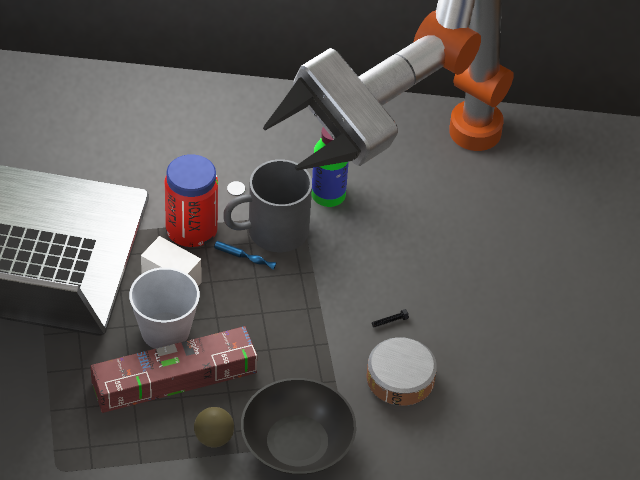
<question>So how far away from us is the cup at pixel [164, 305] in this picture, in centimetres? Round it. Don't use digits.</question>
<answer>Two hundred forty-four centimetres.</answer>
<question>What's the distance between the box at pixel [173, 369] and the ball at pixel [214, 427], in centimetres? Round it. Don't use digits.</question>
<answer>Ten centimetres.</answer>
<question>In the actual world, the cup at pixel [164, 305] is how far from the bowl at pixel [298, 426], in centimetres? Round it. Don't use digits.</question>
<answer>Twenty-four centimetres.</answer>
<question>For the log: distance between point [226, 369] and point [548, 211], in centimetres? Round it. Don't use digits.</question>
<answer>Fifty-two centimetres.</answer>
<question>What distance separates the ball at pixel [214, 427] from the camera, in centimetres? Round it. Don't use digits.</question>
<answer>Two hundred twenty-nine centimetres.</answer>
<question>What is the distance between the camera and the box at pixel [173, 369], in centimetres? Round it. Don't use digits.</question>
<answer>Two hundred thirty-five centimetres.</answer>
